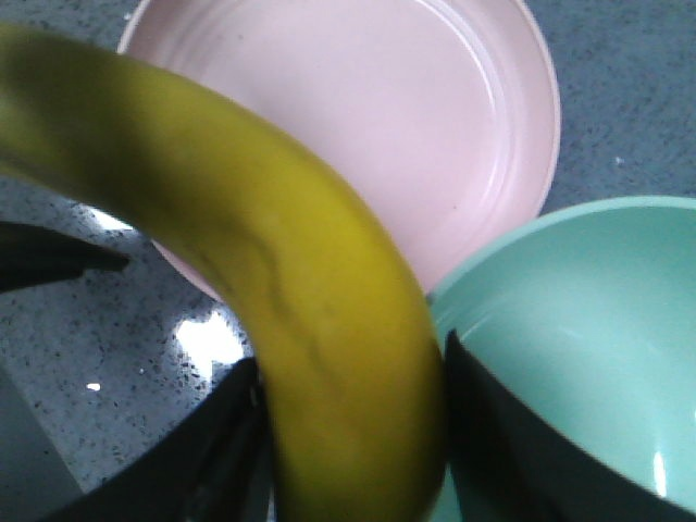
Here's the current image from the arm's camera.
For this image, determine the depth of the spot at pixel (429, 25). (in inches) Approx. 10.5 in
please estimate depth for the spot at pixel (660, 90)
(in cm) Approx. 28.1 cm
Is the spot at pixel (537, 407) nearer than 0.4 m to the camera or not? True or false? True
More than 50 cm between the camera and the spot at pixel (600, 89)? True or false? False
